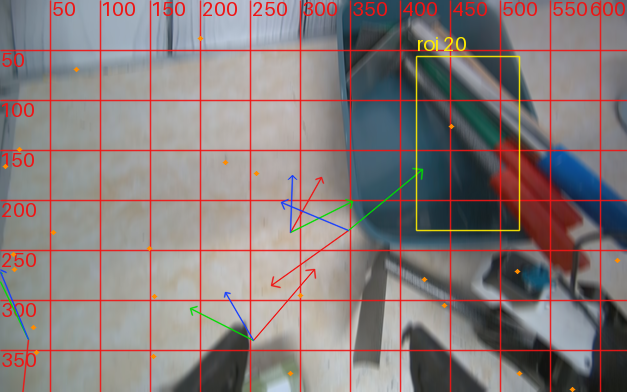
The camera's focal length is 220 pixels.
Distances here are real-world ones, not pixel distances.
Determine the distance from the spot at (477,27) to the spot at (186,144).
45.6 cm.
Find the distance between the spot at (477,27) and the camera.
32.5 cm.
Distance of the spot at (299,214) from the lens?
29.8 cm.
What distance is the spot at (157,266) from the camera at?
27.1 cm.
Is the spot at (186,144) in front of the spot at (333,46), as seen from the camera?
Yes.
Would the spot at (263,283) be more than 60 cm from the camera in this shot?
No.
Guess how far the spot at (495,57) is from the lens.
30.7 cm.
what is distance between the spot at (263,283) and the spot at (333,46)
37.7 cm.
